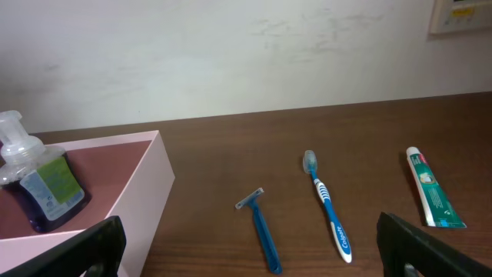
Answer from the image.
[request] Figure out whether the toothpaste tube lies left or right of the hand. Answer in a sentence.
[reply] Pretty sure it's right.
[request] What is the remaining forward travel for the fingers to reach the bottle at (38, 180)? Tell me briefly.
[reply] Looks like 20.0 cm.
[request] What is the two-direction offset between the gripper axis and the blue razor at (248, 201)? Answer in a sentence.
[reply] The in-plane displacement from the gripper axis to the blue razor at (248, 201) amounts to 0.5 cm to the right and 15.3 cm down.
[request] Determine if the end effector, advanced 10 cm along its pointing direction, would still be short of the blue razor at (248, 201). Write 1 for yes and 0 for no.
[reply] 1
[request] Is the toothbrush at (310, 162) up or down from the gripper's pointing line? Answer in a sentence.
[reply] For pointing at the toothbrush at (310, 162), the required vertical shift in the tool frame is down.
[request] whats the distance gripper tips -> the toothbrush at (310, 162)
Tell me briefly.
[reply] approx 30.8 cm
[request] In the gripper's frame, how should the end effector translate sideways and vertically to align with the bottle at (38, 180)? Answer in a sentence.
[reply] To line the gripper up with the bottle at (38, 180) in its own frame, it should move 27.3 cm to the left and 11.6 cm down.
